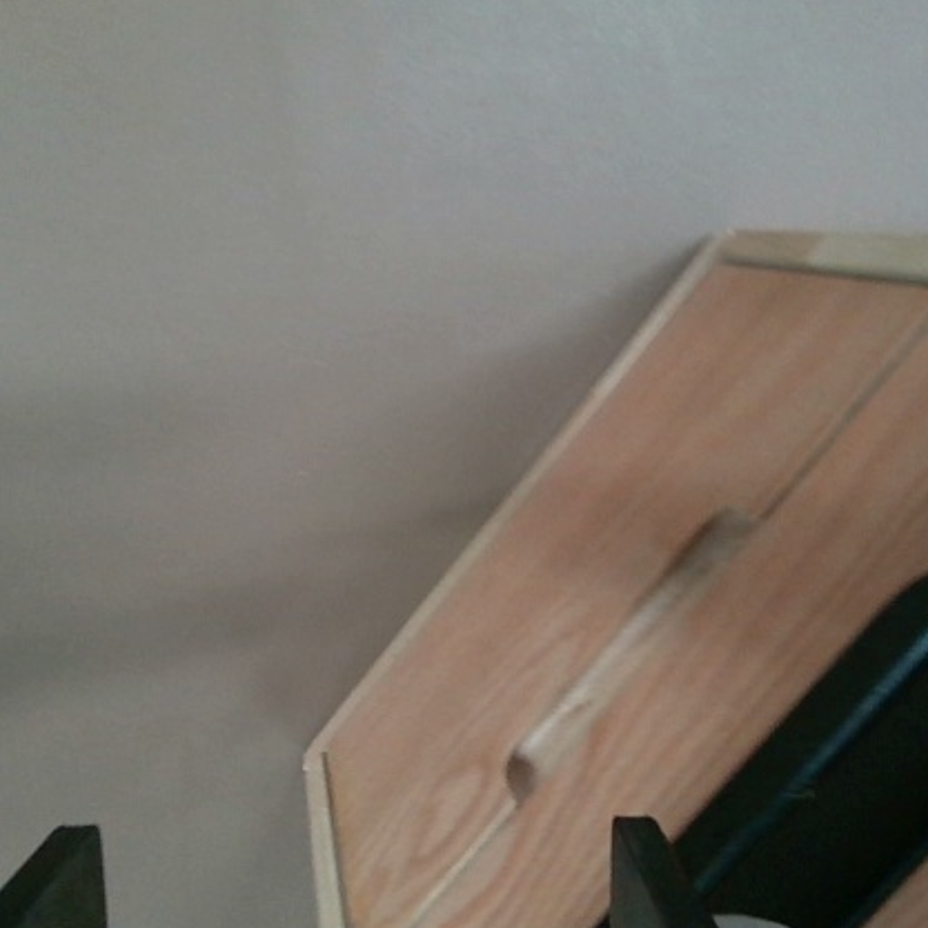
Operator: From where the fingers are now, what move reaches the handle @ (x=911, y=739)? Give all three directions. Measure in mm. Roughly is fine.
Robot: right: 116, up: 3 and forward: 17
